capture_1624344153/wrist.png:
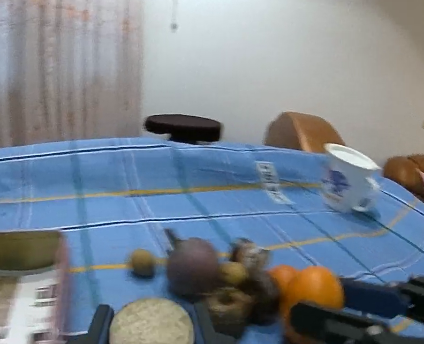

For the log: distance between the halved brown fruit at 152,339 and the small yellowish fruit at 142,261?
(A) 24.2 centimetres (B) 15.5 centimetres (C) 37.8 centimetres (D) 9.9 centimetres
B
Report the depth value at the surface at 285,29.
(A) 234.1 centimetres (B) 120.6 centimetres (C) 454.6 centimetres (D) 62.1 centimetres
A
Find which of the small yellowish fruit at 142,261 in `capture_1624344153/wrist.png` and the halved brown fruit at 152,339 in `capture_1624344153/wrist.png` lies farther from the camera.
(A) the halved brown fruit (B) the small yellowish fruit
B
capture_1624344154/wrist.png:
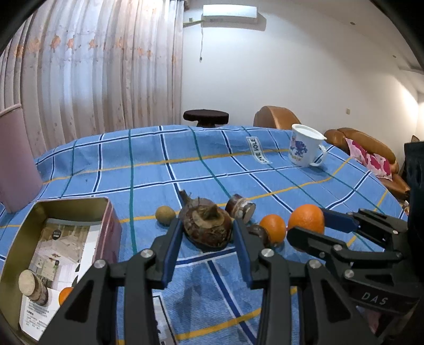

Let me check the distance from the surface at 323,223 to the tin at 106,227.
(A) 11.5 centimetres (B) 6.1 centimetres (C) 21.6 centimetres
C
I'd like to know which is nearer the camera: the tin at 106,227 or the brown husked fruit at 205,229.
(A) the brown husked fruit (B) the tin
A
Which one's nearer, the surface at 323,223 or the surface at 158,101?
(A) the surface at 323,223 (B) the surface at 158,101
A
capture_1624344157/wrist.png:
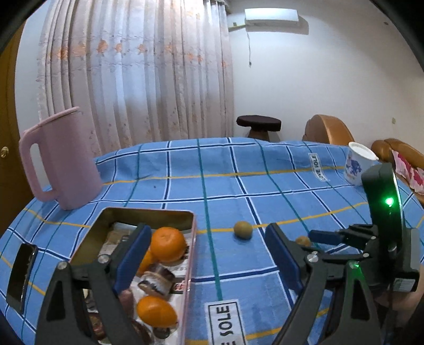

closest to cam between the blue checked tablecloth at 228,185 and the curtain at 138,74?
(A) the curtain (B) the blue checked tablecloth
B
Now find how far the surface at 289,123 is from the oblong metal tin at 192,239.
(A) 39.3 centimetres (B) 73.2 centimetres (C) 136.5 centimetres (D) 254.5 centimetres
D
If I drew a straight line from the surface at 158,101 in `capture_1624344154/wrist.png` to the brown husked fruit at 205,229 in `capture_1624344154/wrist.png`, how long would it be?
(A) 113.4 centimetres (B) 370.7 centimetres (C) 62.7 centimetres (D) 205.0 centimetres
D
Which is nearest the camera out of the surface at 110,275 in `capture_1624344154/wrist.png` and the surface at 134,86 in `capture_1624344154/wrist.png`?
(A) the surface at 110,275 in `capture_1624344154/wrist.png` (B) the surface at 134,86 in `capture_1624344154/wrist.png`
A
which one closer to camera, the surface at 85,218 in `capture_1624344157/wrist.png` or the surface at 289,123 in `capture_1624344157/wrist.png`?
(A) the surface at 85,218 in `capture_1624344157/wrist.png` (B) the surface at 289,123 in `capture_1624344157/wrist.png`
A
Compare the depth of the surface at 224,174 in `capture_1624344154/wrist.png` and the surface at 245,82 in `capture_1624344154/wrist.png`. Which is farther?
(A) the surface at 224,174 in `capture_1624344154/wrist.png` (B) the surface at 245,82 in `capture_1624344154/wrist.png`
B
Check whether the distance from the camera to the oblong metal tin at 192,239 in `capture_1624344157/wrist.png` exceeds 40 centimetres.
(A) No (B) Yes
A
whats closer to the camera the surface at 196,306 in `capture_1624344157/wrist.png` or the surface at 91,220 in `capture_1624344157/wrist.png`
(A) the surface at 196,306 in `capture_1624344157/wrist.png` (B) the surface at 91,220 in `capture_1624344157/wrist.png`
A
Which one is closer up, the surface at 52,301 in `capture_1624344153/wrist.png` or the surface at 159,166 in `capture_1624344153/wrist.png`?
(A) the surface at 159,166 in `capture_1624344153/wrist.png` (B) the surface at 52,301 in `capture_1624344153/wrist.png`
B
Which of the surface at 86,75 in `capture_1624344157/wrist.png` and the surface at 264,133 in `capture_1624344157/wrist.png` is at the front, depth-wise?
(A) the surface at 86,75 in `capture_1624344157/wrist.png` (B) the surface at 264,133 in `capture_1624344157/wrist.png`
A
